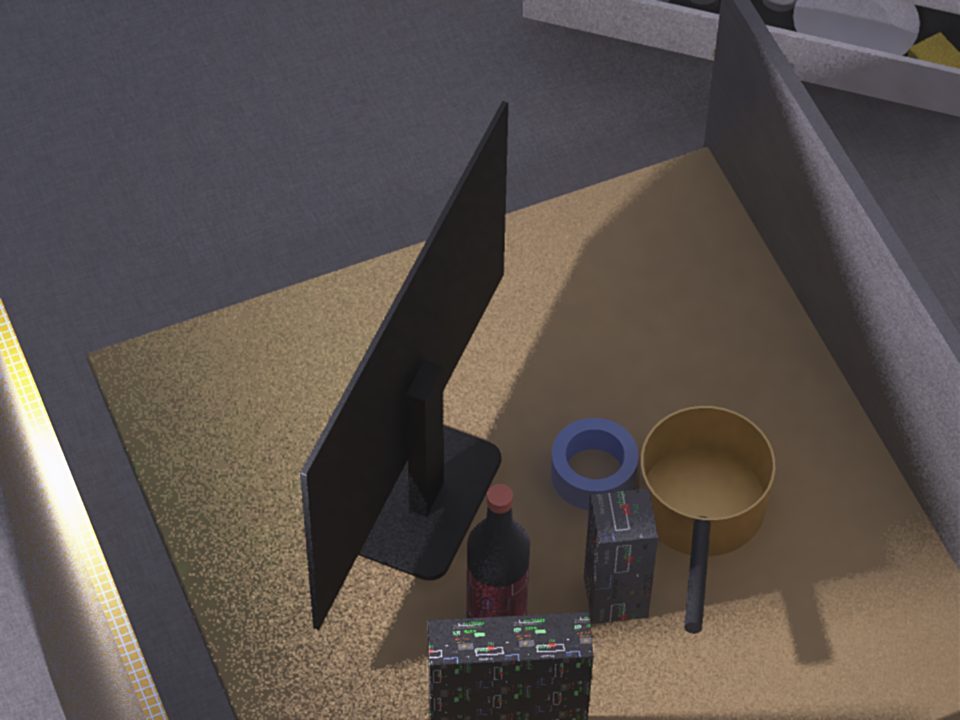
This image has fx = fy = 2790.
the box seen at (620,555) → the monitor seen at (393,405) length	0.33 m
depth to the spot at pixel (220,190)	4.92 m
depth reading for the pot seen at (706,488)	3.61 m
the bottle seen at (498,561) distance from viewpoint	3.32 m
